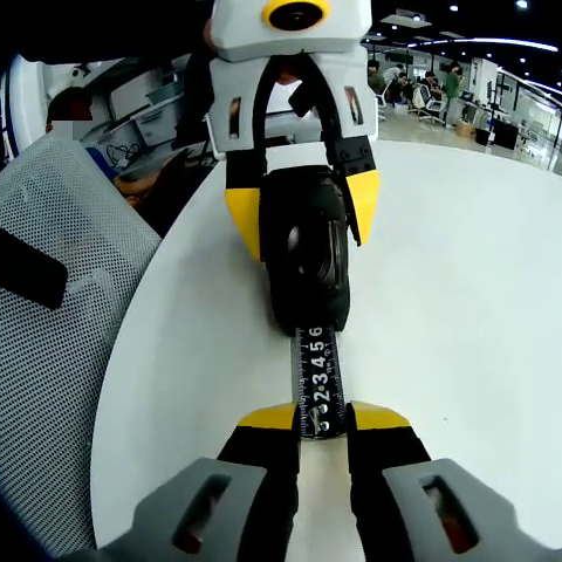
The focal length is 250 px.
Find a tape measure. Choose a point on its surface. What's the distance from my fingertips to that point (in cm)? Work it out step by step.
Where the fingertips would meet: pixel (324, 401), depth ≈ 12.5 cm
Tape measure: pixel (322, 406), depth ≈ 11.5 cm
Forward = object depth − fingertip depth = 11.5 − 12.5 = -1.0 cm
Right of the fingertips ≈ -0.1 cm
Down from the fingertips ≈ -0.2 cm
Total distance = √(forward² + right² + down²) = √((-1.0)² + (-0.1)² + (-0.2)²) = 1.0 cm
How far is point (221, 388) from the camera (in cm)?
13.3
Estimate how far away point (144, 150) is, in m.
0.952
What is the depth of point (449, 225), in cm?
22.7
